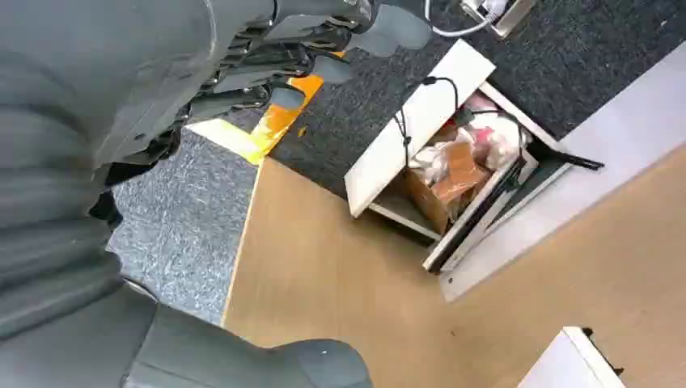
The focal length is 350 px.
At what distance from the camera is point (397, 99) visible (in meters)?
0.746
